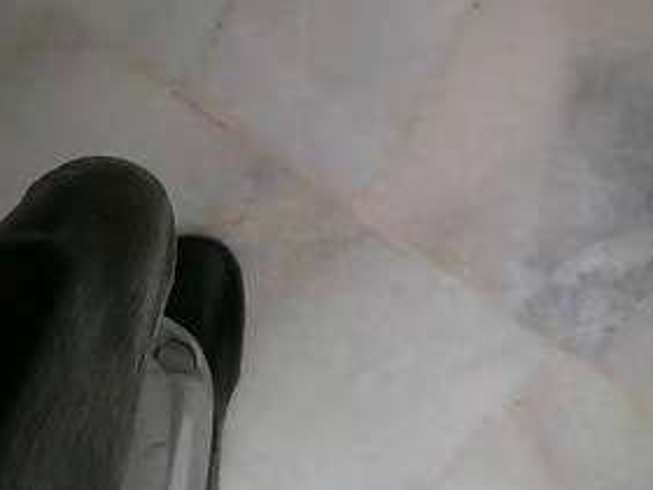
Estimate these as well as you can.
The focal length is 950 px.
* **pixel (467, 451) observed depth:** 66.4 centimeters.
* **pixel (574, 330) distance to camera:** 66.3 centimeters.
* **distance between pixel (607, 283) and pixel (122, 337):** 61.8 centimeters.
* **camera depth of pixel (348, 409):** 65.6 centimeters.
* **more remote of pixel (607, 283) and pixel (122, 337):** Pixel (607, 283).
